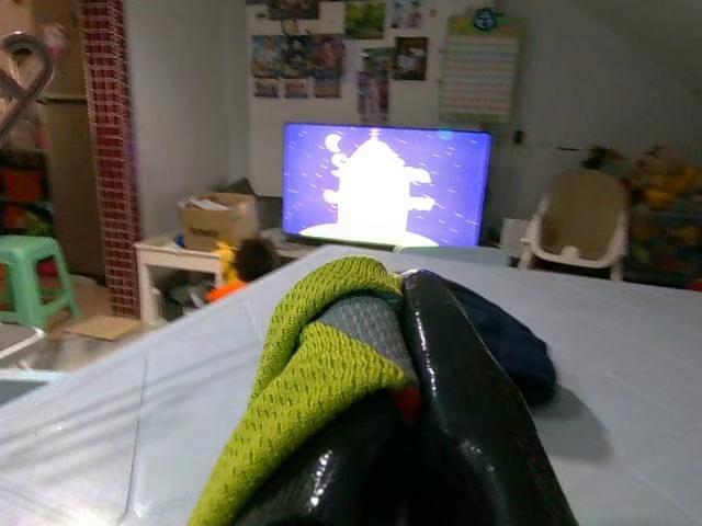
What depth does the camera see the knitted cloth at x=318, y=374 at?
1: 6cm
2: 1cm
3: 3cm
1
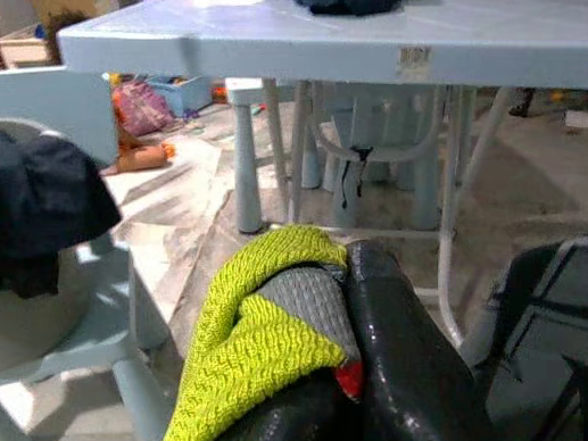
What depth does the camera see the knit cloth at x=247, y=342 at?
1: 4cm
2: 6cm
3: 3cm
2
